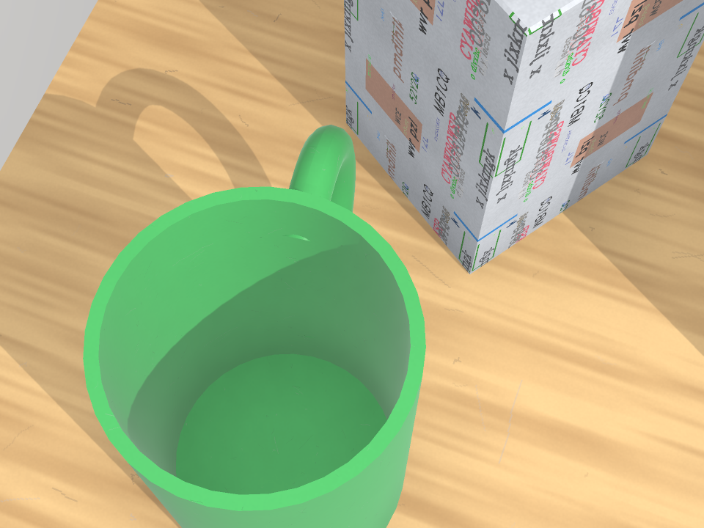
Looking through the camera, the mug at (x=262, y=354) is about 318 mm away.
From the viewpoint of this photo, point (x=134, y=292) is 233 mm away.
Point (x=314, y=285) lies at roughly 267 mm from the camera.
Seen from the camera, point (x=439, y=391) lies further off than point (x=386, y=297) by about 82 mm.
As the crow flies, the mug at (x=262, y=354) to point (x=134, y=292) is 90 mm.
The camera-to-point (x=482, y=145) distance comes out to 270 mm.
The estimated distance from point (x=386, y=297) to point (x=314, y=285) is 34 mm.
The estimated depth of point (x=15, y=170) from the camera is 349 mm.
